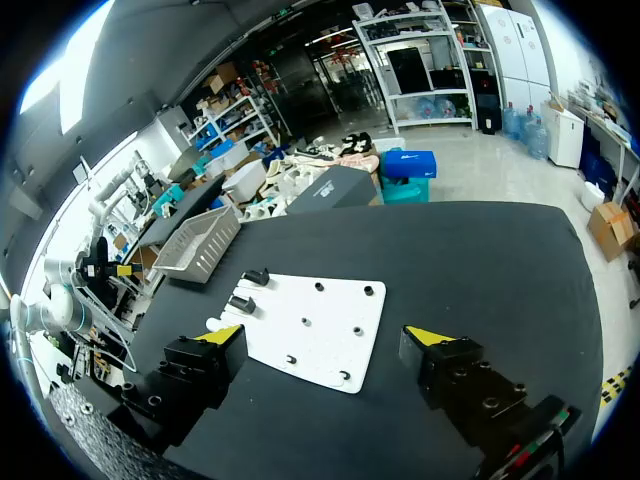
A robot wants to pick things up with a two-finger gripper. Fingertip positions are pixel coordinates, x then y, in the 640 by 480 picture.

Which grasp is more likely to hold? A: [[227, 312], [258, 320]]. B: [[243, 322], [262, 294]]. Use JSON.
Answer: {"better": "B", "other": "slips"}

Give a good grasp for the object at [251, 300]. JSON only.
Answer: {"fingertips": [[230, 307], [262, 311]]}

